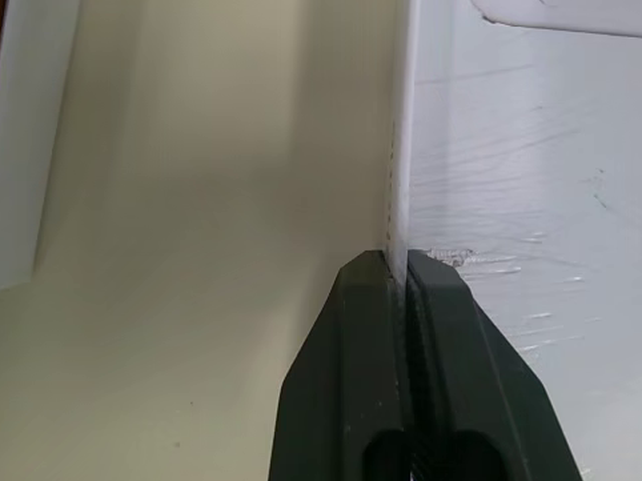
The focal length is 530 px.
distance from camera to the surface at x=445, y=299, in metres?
0.075 metres

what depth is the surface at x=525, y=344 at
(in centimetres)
10.9 centimetres

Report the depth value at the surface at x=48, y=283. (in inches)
4.4 inches

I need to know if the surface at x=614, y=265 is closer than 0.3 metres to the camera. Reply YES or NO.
YES

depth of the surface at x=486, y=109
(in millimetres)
108 millimetres

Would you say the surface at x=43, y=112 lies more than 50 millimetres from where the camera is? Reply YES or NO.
YES

